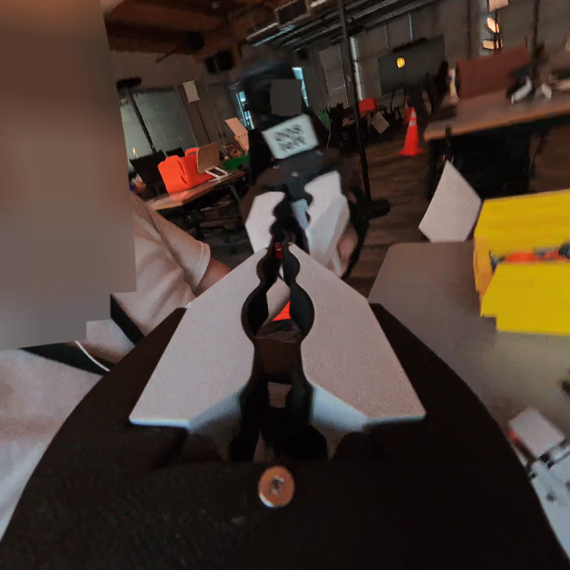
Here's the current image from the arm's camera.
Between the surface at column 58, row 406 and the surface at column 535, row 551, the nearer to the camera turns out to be the surface at column 535, row 551.
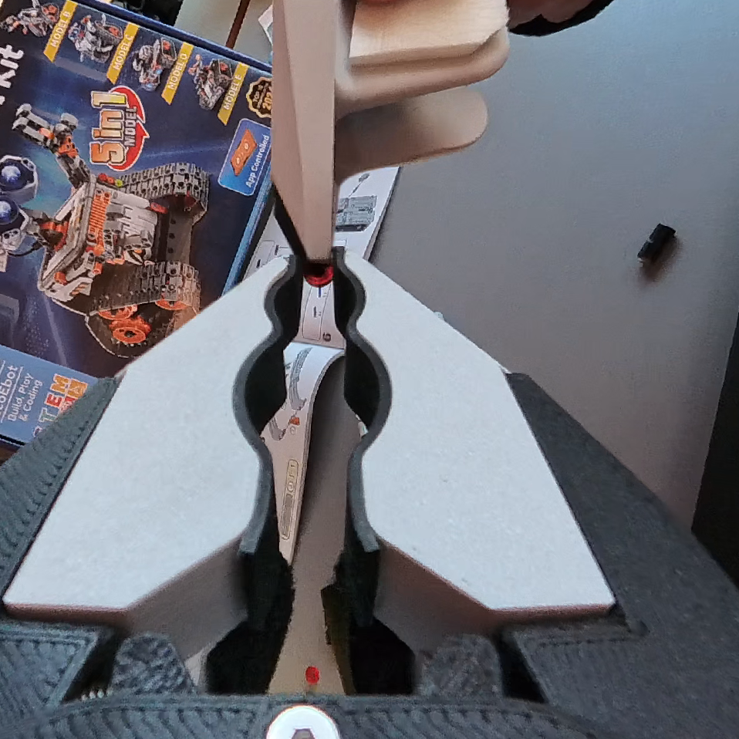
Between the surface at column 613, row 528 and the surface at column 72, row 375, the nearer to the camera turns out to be the surface at column 613, row 528.
